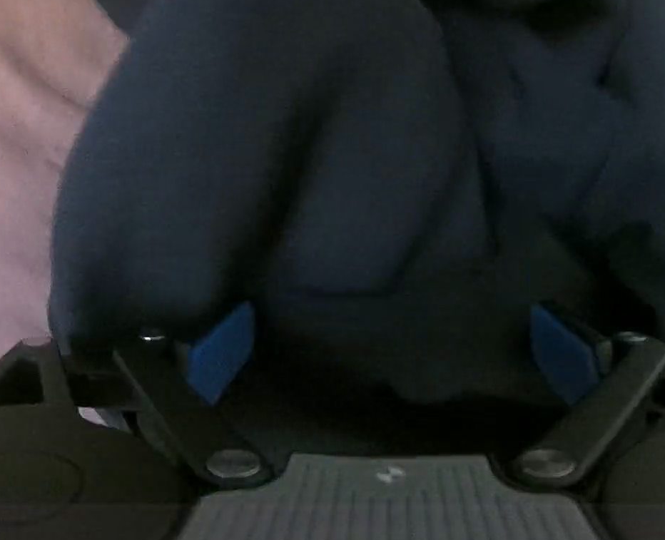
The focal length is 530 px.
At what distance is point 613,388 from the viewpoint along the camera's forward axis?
0.079 metres

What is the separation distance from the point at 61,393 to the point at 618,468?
3.35 inches

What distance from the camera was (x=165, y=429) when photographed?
76 mm

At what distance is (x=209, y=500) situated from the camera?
61 mm

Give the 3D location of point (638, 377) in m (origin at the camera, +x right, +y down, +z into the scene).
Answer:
(0.051, 0.020, 0.080)

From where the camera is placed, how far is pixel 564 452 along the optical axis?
6.6 cm

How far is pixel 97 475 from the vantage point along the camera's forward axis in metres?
0.062

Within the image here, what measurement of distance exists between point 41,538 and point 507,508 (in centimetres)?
5.5

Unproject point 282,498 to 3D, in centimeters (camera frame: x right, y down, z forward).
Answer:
(-0.7, 2.8, 6.1)

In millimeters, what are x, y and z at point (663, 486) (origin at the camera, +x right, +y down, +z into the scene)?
(39, 28, 53)

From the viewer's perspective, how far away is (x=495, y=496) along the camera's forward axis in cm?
5.9

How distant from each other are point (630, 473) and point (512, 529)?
18 mm

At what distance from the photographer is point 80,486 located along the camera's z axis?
0.196 feet

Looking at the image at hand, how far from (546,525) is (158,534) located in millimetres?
44

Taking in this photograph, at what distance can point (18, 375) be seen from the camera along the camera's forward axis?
0.286 ft

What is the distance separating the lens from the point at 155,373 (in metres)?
0.090
